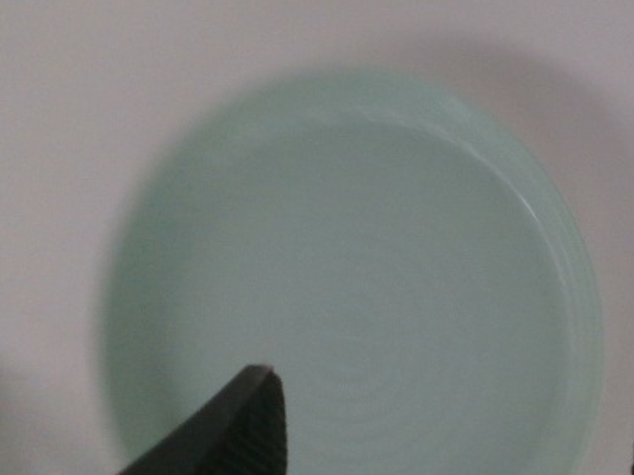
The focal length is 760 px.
1. Should the TCP slide left or right to align with the pale mint green bowl located at x=355, y=251?
Left
2. What depth does the camera see the pale mint green bowl located at x=355, y=251 at? In centimeters, please.
27.8 centimetres
